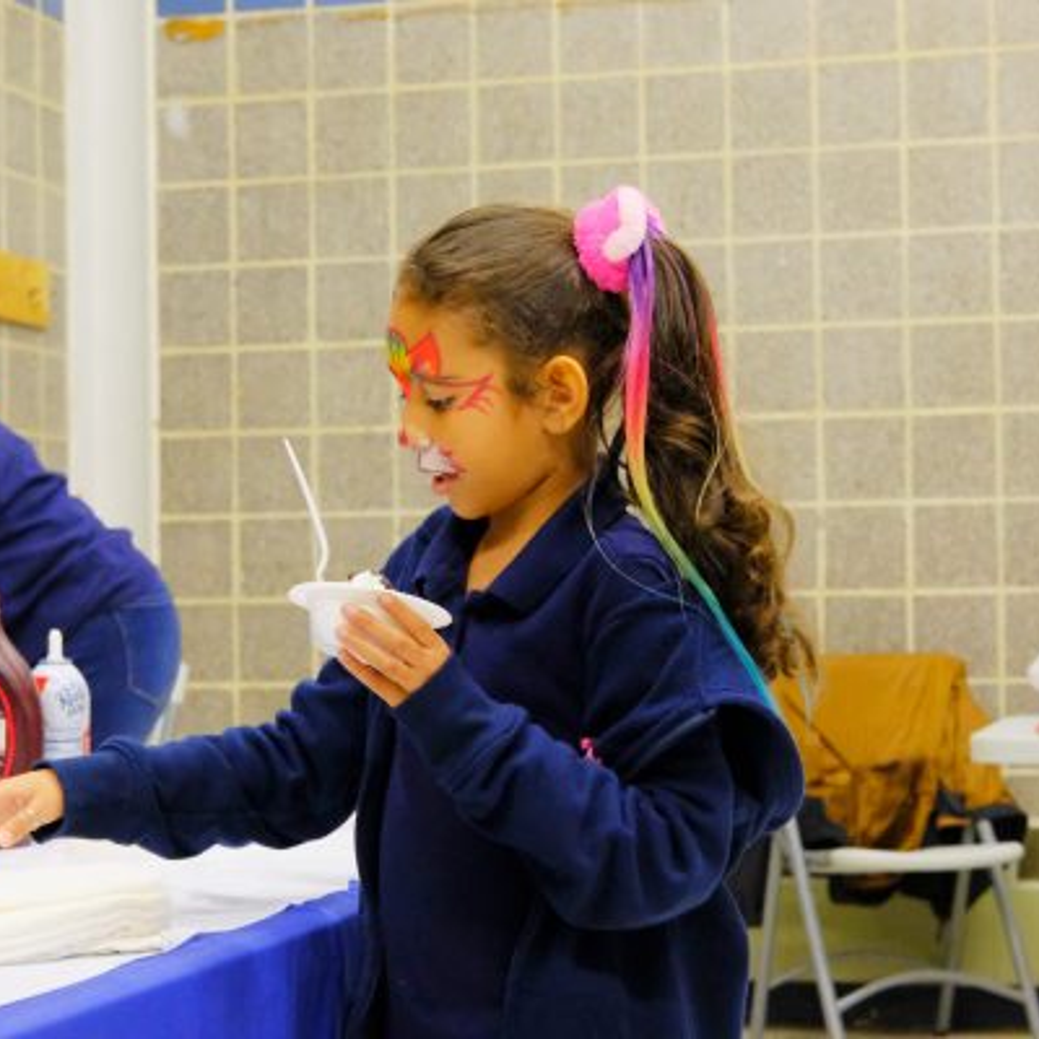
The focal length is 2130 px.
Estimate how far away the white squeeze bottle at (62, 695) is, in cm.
205.1
